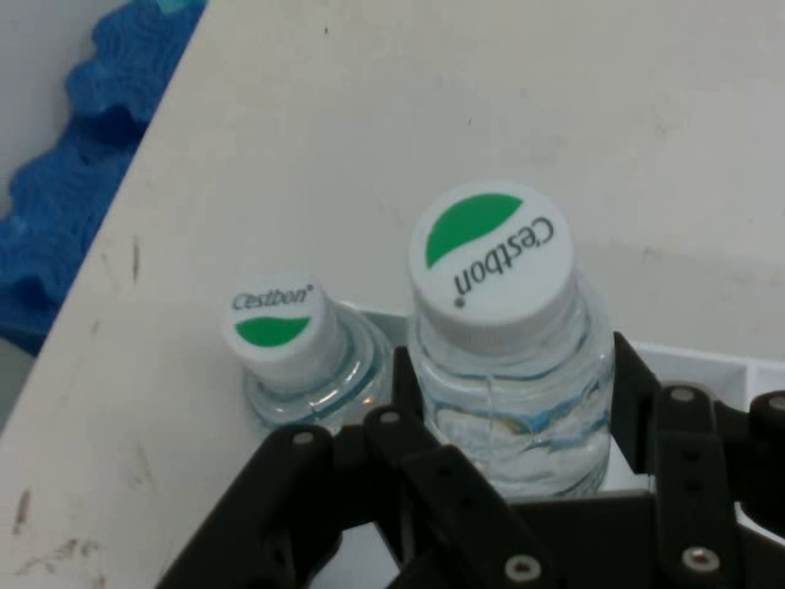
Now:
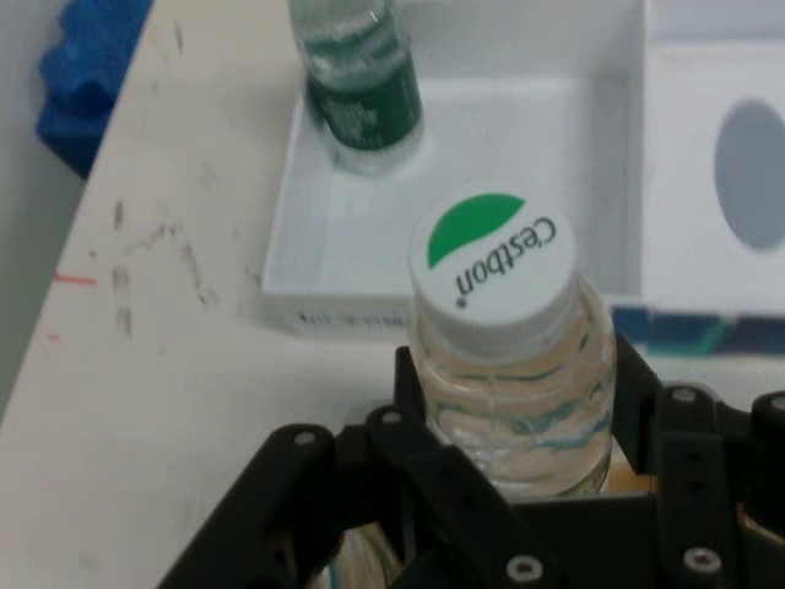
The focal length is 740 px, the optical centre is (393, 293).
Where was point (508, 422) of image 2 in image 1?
moved
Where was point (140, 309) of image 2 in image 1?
out of view
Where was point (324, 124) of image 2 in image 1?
hidden
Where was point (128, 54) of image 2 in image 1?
[86, 253]
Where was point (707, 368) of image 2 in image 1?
out of view
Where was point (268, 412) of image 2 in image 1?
out of view
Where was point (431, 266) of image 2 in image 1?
moved
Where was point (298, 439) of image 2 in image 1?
on the gripper
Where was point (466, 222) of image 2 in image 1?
moved
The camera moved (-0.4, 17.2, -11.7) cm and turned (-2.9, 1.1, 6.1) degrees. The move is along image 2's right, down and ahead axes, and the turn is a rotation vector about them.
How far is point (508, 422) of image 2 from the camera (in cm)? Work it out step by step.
In image 1: it moved, so can't triangulate
Depth by eye ≈ 16.4 cm
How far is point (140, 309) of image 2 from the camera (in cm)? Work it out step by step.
In image 1: out of view, so can't triangulate
Depth by eye ≈ 49.0 cm
